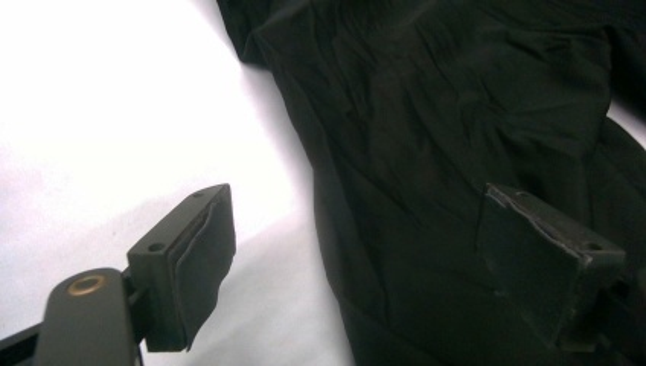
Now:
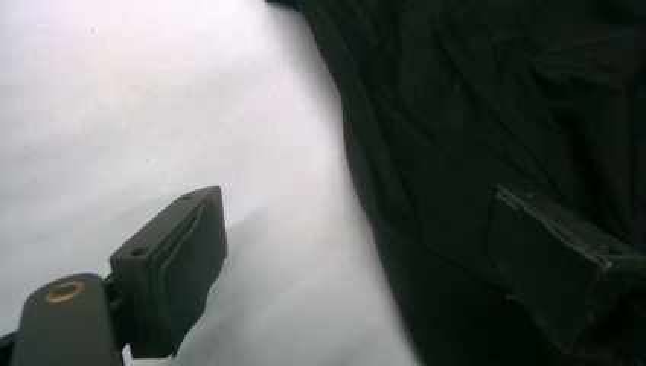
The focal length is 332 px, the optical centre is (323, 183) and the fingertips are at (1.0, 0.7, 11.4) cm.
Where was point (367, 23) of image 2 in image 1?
[339, 89]
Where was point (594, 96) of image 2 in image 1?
[554, 162]
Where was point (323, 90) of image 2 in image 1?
[294, 156]
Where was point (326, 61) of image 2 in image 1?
[297, 130]
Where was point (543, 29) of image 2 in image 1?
[508, 90]
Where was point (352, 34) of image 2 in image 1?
[323, 100]
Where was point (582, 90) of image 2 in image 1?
[544, 155]
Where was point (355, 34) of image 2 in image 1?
[326, 101]
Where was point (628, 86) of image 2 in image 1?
[584, 153]
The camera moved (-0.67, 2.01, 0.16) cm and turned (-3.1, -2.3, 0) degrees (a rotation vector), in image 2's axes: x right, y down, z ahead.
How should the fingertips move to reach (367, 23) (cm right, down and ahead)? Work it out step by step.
Match in image 1: (339, 89)
Lens distortion: small
With the camera's turn undone = (339, 89) rotated by (3.1, 2.3, 0) degrees = (353, 69)
Shift in y = 69 − 23 = 46 px
Pixels from centre = 69 − 183 = -114 px
Depth = (focal length × move down − pixels from centre × move ahead) ÷ shift = (332 × 2.01 − (-114) × 0.16) ÷ 46 = (667.32 − (-18.24)) ÷ 46 = 685.56 ÷ 46 = 14.9 cm
Right of the camera = (x − centre x) × depth ÷ focal length = (367 − 323) × 14.9 ÷ 332 = 2.0 cm
Down from the camera = (y − centre y) × depth ÷ focal length = (23 − 183) × 14.9 ÷ 332 = -7.2 cm
From the fingertips = (right, down, depth) − fingertips = (2.0, -7.2, 14.9) − (1.0, 0.7, 11.4) = (1.0, -7.9, 3.5) cm
Between the fingers? no
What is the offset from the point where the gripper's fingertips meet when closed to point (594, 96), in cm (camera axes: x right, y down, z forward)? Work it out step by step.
Match in image 1: (554, 162)
Lens distortion: small
With the camera's turn undone = (554, 162) rotated by (3.1, 2.3, 0) degrees = (576, 143)
Shift in y = 143 − 96 = 47 px
Pixels from centre = 143 − 183 = -40 px
Depth = (focal length × move down − pixels from centre × move ahead) ÷ shift = (332 × 2.01 − (-40) × 0.16) ÷ 47 = (667.32 − (-6.4)) ÷ 47 = 673.72 ÷ 47 = 14.3 cm
Right of the camera ≈ 11.9 cm
Down from the camera ≈ -3.8 cm
From the fingertips = (right, down, depth) − fingertips = (11.9, -3.8, 14.3) − (1.0, 0.7, 11.4) = (10.9, -4.5, 2.9) cm
Between the fingers? no
